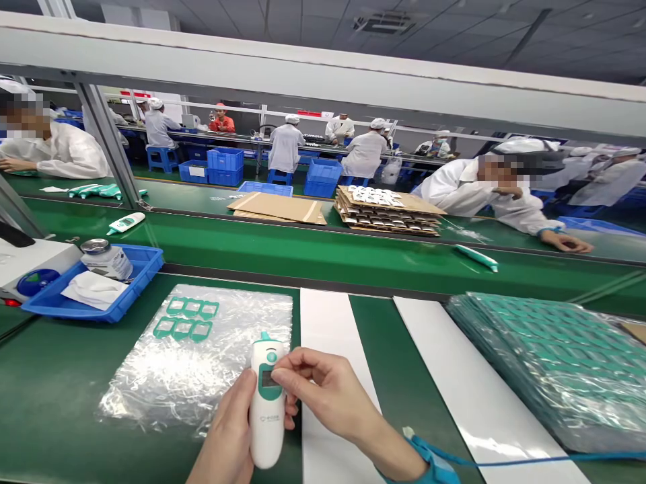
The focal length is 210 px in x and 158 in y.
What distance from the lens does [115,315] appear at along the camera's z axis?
0.292 m

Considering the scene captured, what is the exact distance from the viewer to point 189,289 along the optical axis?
1.216 feet

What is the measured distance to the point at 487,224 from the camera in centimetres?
136.7

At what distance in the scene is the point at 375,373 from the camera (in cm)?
37.3

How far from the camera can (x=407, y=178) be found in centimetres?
500.1

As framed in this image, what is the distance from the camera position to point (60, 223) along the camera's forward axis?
36.45 inches

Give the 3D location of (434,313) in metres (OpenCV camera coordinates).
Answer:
(0.237, 0.212, 0.548)

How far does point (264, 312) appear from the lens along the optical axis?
1.273 ft

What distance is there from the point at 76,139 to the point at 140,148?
394.8 cm

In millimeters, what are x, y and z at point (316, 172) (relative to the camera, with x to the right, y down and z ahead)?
(-110, -1197, 2758)

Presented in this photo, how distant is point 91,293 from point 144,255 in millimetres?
131

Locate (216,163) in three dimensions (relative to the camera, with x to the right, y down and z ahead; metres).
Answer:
(-1.434, -1.432, 2.566)

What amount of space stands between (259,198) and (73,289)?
73.1cm

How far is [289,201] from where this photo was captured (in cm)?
93.5

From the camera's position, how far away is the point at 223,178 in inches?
107.04

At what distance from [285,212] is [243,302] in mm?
527
